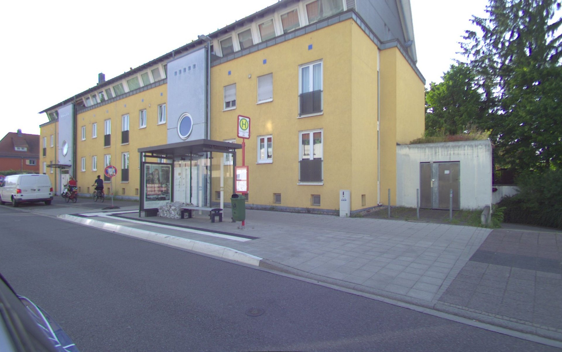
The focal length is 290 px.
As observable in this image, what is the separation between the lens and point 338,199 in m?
11.3

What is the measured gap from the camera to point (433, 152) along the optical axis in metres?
12.5

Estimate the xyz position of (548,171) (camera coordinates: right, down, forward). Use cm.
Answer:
(1880, -26, 2016)

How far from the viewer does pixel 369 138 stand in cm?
1259

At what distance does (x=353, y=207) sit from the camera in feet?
36.3

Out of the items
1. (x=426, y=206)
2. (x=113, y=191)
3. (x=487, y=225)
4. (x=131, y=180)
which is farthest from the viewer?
(x=113, y=191)

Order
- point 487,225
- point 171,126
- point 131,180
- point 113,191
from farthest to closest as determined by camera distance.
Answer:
point 113,191, point 131,180, point 171,126, point 487,225

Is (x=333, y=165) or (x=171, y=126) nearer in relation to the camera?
(x=333, y=165)

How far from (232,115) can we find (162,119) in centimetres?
651

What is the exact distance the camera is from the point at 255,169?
14.0m

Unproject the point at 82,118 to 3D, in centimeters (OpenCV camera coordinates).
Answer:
(-1782, -504, 2683)

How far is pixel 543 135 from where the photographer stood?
751 inches

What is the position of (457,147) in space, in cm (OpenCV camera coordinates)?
(744, -108, 1202)

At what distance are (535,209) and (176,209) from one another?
21.3 meters

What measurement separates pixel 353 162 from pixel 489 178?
213 inches

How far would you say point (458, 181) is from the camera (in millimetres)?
12000

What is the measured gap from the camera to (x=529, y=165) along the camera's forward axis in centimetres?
2129

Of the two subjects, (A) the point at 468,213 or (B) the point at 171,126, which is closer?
(A) the point at 468,213

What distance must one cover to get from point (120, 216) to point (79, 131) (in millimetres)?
20426

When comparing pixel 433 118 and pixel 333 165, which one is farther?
pixel 433 118

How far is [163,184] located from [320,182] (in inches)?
250

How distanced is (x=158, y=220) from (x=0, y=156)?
59.1 meters

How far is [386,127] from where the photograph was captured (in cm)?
1370
